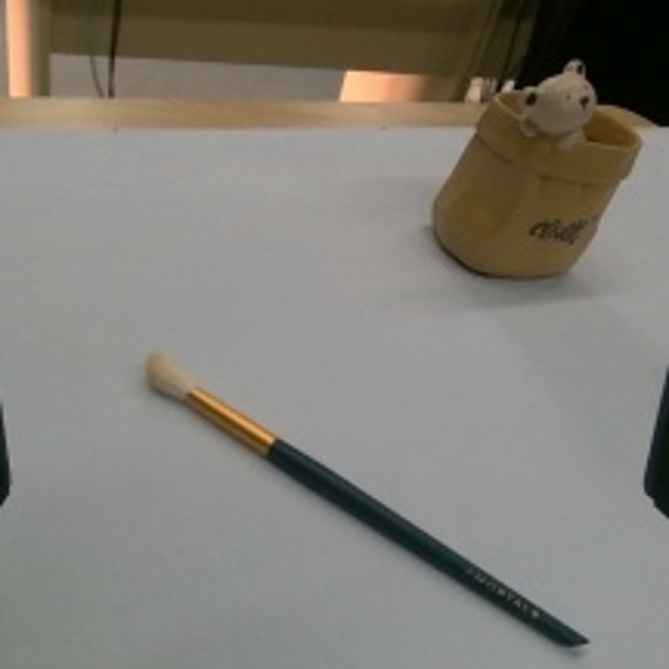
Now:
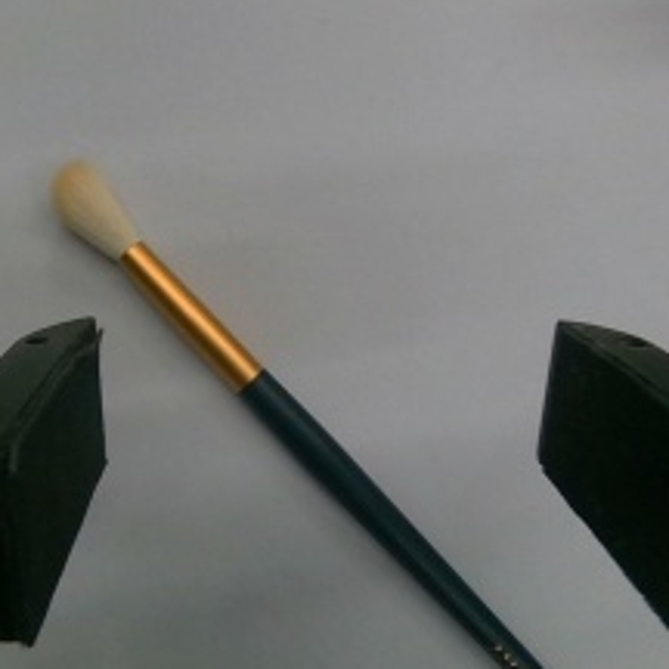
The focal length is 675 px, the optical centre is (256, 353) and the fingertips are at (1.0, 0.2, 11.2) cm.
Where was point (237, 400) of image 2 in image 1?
[266, 462]
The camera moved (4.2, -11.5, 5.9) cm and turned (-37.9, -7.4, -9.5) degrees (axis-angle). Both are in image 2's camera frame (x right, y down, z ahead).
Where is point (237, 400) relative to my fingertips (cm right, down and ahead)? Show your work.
Same point in image 1: (266, 462)
Lens distortion: small
Without the rotation = (266, 462) rotated by (37.9, 7.4, 9.5) degrees = (385, -8)
Shift in y = -8 - 400 = -408 px
Pixels from centre = -8 - 353 = -361 px
Depth = (focal length · move down - pixels from centre · move ahead) / shift = (675 · (-11.5) - (-361) · 5.9) / (-408) = (-7762.5 - (-2129.9)) / (-408) = -5632.6 / (-408) = 13.8 cm
Right of the camera = (x - centre x) · depth / focal length = (237 - 256) · 13.8 / 675 = -0.4 cm
Down from the camera = (y - centre y) · depth / focal length = (400 - 353) · 13.8 / 675 = 1.0 cm
Offset = (right, down, depth) - fingertips = (-0.4, 1.0, 13.8) - (1.0, 0.2, 11.2) = (-1.4, 0.8, 2.6) cm
If I closed now, would that point be between the fingertips? no
